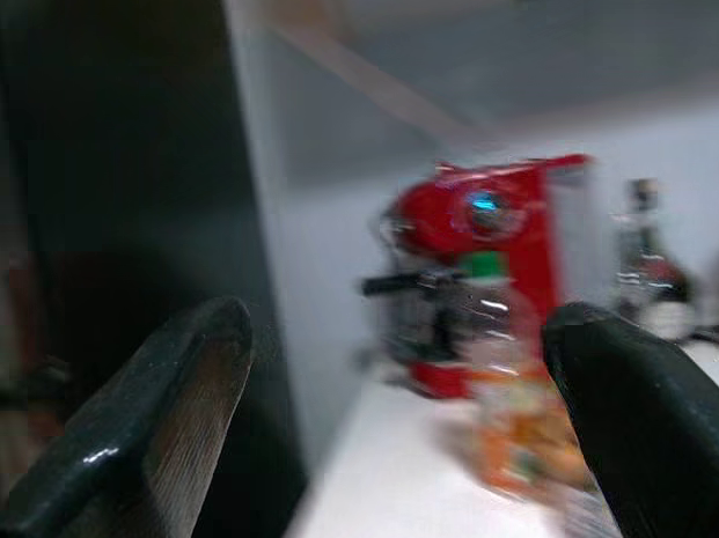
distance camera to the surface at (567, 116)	81.0 centimeters.
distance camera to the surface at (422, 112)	82.3 centimeters.
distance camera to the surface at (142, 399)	6.1 centimeters.
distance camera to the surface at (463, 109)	82.0 centimeters.
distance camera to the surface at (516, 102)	81.6 centimeters.
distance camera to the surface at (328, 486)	42.7 centimeters.
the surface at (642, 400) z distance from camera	6.8 centimeters.
